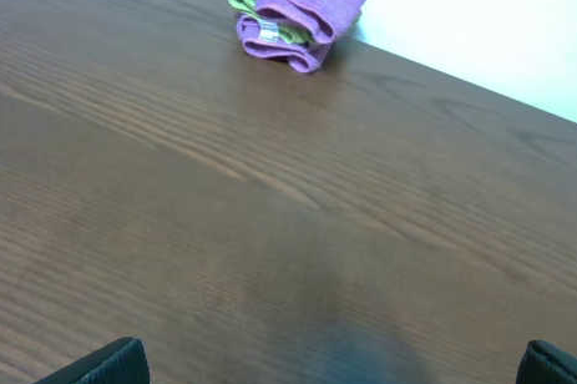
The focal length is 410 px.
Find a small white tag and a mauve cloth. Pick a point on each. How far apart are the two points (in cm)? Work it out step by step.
Small white tag: at (269, 30), depth: about 44.0 cm
Mauve cloth: at (324, 11), depth: about 41.3 cm
Gap in the image plane: about 6.1 cm
Depth gap = 44.0 - 41.3 = 2.7 cm
Distance = sqrt(gap in the image plane^2 + depth gap^2) = sqrt(6.1^2 + 2.7^2) = 6.7 cm
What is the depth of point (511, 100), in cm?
57.0
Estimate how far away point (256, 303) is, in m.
0.252
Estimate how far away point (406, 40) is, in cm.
57.2
